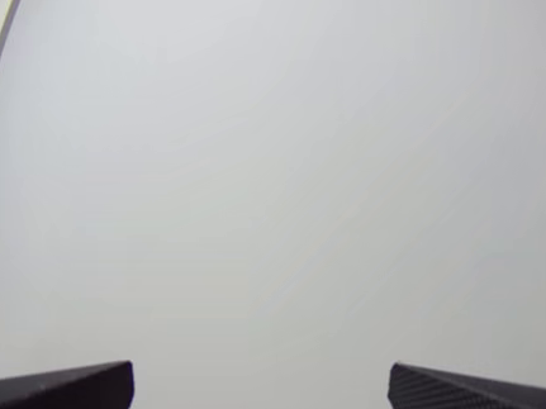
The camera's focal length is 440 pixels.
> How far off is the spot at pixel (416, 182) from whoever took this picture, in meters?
0.594
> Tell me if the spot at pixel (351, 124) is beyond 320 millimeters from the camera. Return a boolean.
True
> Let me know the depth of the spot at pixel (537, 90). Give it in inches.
24.2
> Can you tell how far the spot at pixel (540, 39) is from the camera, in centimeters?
63.8
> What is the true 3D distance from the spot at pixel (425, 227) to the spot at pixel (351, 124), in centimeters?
17.9
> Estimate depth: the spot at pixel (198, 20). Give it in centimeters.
69.1
